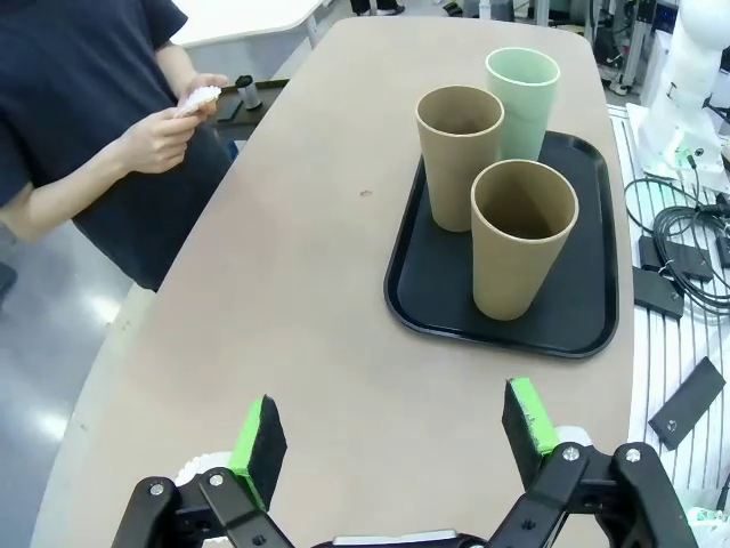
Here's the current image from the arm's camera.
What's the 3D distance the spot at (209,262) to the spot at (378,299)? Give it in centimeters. 24.0
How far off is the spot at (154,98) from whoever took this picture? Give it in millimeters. 603
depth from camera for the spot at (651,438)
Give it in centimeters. 43.7
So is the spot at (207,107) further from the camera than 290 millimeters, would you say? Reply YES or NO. YES
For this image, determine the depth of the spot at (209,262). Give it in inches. 21.0
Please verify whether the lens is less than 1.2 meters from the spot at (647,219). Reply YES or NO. YES
